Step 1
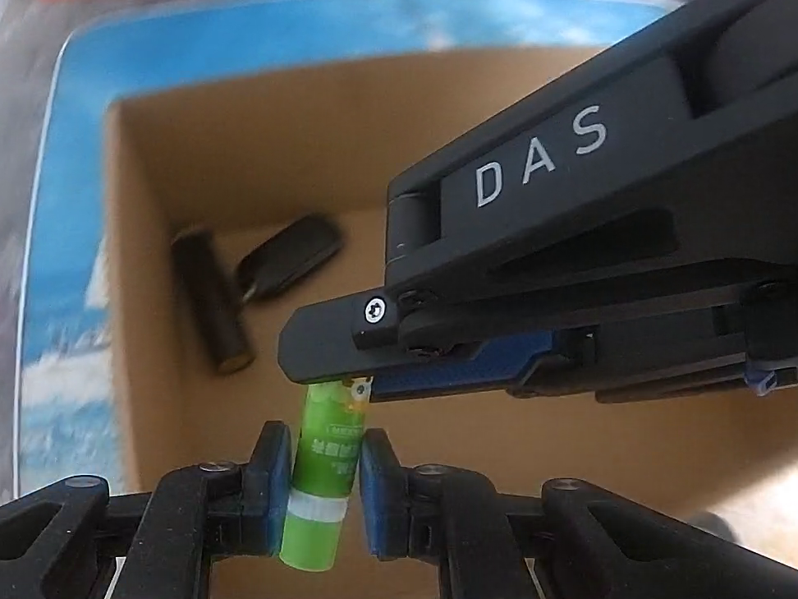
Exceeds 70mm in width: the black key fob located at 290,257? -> No
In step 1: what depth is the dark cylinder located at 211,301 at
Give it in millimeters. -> About 296mm
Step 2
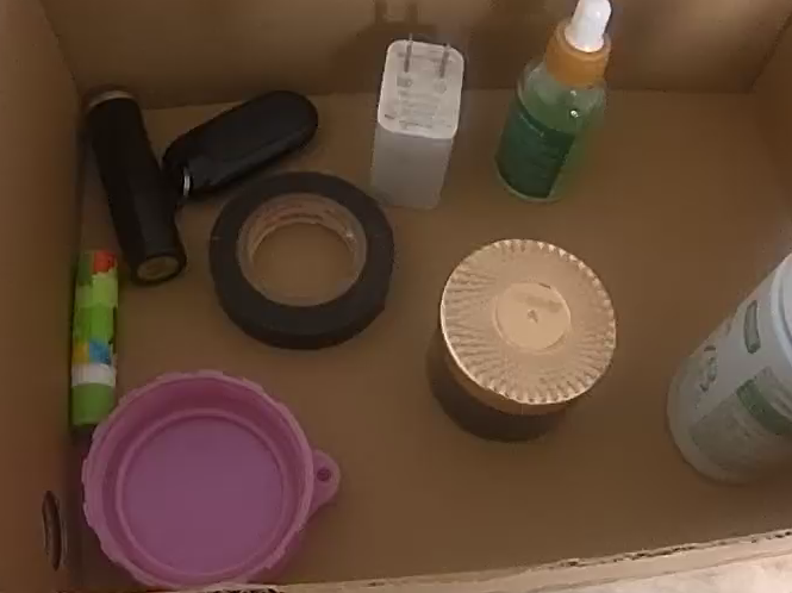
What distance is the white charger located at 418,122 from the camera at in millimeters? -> About 282mm
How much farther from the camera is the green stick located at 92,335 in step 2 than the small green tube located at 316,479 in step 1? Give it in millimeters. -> 165mm
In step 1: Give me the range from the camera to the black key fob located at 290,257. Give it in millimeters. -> About 315mm
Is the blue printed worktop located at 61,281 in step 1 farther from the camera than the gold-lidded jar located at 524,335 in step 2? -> Yes
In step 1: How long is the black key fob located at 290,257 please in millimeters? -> About 64mm
